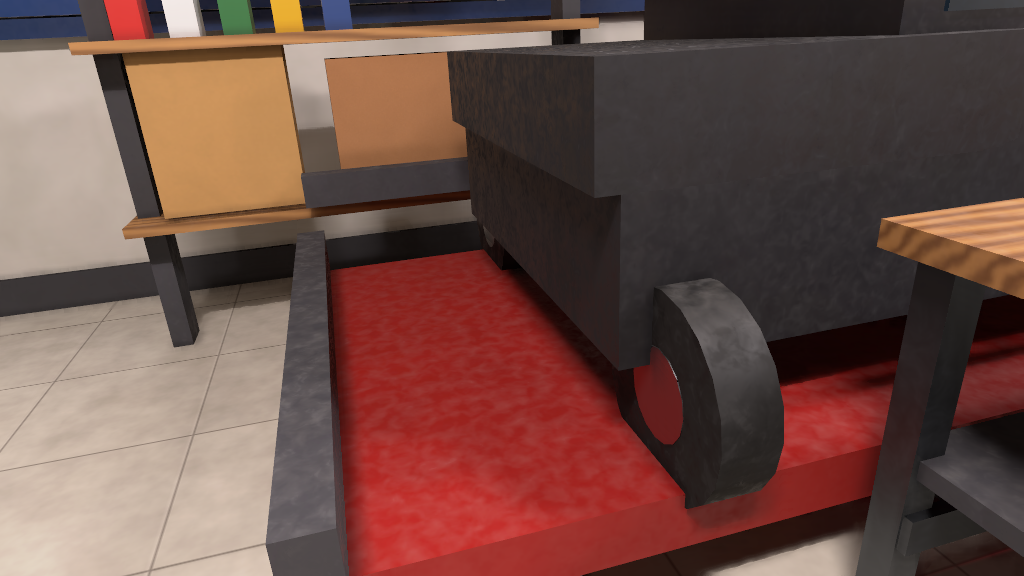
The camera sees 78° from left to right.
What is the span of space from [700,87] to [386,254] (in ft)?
8.861

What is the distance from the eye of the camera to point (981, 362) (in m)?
1.581

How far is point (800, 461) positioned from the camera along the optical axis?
1.261 meters

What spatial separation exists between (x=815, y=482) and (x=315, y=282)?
1.435 m

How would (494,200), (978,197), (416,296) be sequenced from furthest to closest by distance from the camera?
(416,296) > (494,200) > (978,197)

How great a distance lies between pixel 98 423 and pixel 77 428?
0.204 ft

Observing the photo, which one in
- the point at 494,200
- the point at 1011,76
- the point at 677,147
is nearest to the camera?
the point at 677,147

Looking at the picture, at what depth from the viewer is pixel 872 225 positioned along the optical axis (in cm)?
128.5

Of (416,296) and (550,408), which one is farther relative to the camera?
(416,296)

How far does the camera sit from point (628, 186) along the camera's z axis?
1.102 m

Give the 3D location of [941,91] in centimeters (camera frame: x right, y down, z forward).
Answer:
(82.9, -37.9, 121.8)

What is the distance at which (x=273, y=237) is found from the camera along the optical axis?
3.392 metres

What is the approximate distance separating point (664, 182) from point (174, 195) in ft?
6.668

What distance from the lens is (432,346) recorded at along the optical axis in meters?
1.815

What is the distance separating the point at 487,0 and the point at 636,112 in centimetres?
254.9

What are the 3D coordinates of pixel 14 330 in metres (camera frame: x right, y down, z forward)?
(-2.337, 0.200, 2.965)

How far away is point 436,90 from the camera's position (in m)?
2.547

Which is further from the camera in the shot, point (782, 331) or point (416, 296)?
point (416, 296)

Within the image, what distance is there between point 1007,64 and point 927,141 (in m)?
0.212

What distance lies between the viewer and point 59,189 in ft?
9.966

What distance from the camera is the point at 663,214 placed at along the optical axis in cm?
114.1

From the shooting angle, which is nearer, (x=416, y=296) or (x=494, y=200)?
(x=494, y=200)

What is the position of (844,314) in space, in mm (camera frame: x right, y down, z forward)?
(710, 57, 1348)
